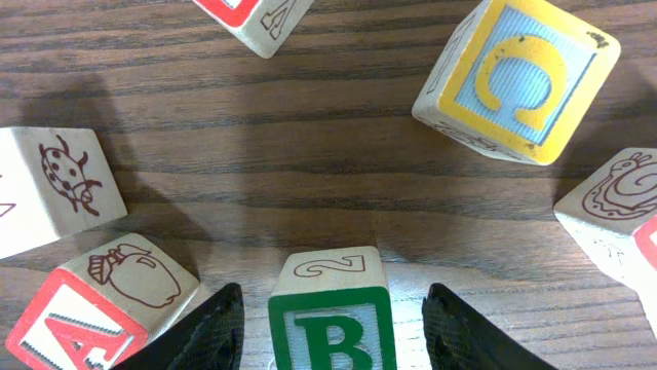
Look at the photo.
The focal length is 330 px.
Query: If we want the gripper closer to the yellow-faced cube seen at (x=528, y=60), do we nudge it right or left?
Result: right
Query: Where the ball cube seen at (x=330, y=301) is the reference, is the yellow-faced cube seen at (x=528, y=60) right or left of it in the photo?
Result: right
Query: If you start at the yellow-faced cube seen at (x=528, y=60) and move toward the ball cube seen at (x=330, y=301) in the picture, do you go down or up?
Result: down
